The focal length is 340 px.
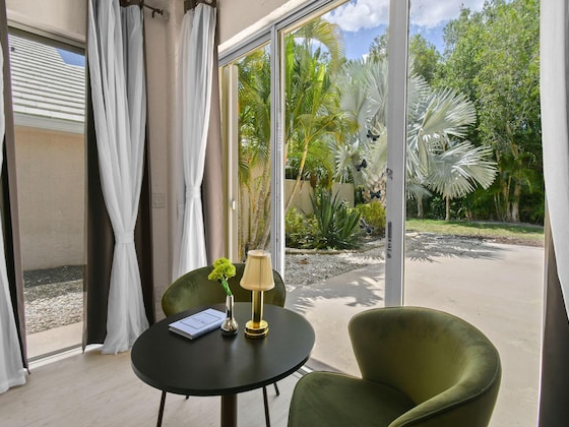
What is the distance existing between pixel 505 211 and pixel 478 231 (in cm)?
15

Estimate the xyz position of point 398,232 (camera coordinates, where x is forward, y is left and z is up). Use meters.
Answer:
(1.75, -0.60, -0.10)

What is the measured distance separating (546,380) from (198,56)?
9.35ft

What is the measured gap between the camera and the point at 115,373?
2332 millimetres

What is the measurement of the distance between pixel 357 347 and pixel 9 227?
2245 mm

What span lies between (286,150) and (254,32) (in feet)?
3.15

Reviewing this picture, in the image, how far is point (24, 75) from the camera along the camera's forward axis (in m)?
2.47

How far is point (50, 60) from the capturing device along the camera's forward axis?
2602 millimetres

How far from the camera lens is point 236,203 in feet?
9.79

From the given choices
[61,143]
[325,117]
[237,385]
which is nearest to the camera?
[237,385]

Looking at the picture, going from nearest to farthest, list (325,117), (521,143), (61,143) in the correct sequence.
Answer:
(521,143)
(325,117)
(61,143)

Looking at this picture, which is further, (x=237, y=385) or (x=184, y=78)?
(x=184, y=78)

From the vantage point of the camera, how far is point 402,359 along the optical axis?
1356 millimetres

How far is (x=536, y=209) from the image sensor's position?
1312 millimetres

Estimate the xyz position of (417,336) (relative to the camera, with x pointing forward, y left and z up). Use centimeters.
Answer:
(134, -54, -49)

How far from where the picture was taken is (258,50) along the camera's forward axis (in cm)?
267

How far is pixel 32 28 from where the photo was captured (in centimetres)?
249

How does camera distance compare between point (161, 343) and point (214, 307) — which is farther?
point (214, 307)

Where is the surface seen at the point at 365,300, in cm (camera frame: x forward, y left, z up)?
(201, -49, -52)

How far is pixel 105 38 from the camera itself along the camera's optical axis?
99.6 inches

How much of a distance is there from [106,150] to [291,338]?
199cm

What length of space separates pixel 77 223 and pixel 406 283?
253 centimetres

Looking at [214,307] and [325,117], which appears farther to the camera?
[325,117]
